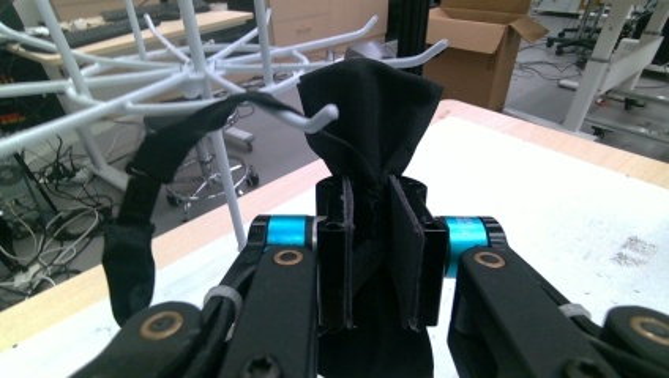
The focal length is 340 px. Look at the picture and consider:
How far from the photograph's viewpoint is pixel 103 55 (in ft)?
3.472

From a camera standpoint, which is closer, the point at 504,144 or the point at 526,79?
the point at 504,144

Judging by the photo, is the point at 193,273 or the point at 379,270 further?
the point at 193,273

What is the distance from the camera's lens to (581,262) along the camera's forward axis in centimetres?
31.5

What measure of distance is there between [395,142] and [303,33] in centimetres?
297.5

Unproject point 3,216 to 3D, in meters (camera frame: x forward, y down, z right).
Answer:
(1.220, 0.098, -1.186)

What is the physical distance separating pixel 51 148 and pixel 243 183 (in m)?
1.014

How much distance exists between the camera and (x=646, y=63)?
6.856 feet

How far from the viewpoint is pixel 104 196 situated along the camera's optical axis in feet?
4.815

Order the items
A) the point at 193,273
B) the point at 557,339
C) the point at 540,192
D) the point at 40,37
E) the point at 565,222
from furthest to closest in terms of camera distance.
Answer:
1. the point at 40,37
2. the point at 540,192
3. the point at 565,222
4. the point at 193,273
5. the point at 557,339

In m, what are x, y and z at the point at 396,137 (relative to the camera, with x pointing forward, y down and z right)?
(0.110, -0.016, 0.020)

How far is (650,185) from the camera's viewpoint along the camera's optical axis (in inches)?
15.98

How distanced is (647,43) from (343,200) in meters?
2.814

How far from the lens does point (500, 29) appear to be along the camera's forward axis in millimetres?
1666

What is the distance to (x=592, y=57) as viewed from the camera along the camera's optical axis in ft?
5.353

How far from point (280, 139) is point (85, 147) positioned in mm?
924

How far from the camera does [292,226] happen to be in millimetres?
85

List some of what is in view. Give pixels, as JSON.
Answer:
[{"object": "black strap", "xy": [138, 205]}]
